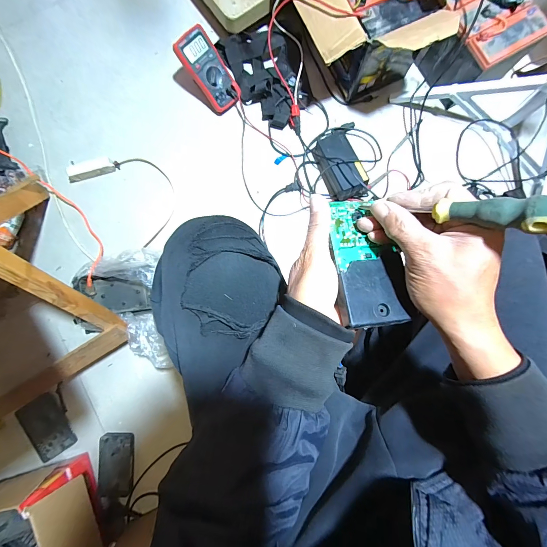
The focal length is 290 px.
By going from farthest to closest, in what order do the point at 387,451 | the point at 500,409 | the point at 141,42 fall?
the point at 141,42 > the point at 387,451 > the point at 500,409

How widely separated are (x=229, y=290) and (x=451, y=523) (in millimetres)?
254

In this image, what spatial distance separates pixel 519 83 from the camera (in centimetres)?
65.7

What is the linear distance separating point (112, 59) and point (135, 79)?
86mm

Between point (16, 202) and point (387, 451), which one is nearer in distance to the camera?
point (387, 451)

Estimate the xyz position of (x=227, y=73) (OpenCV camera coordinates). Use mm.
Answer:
(-124, -535, 767)

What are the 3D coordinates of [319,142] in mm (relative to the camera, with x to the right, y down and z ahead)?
(124, -350, 767)

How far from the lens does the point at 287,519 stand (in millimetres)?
255

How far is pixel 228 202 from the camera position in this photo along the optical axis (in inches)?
32.01

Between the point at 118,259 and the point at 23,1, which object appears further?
the point at 23,1

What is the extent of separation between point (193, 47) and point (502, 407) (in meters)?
0.908

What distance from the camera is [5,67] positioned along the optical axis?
0.818 metres

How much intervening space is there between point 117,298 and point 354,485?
0.720 m

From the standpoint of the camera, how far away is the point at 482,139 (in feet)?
2.670

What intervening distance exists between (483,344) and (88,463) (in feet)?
3.029

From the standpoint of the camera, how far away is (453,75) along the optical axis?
750mm

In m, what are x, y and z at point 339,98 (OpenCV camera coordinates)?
(0.188, -0.502, 0.825)

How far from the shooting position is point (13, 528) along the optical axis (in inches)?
24.90

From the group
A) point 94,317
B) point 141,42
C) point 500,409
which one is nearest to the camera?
point 500,409

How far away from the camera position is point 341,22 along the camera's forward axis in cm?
63.9

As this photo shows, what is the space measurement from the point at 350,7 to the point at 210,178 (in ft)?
1.670

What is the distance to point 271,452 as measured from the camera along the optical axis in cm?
22.5
